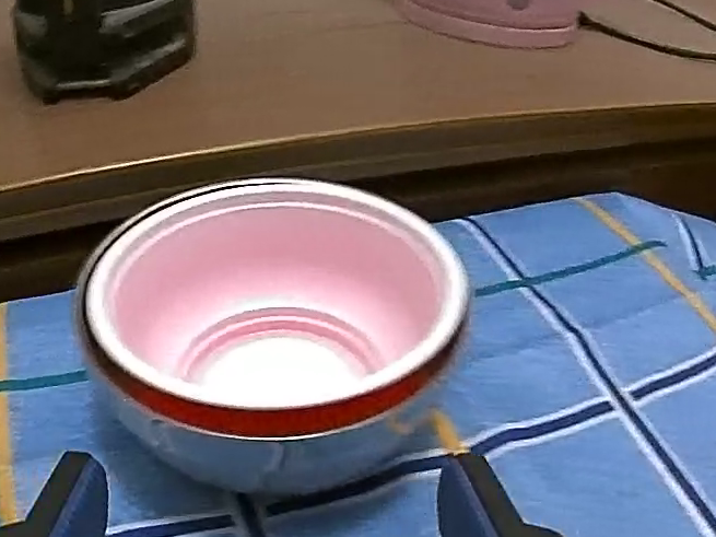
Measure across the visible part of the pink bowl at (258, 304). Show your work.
Physical span ~ 11.6 cm
Edges: (82, 307), (467, 307)
Span in the image = 467 - 82 = 385 px
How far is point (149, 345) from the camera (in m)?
0.232
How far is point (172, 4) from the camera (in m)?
0.364
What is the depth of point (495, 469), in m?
0.225
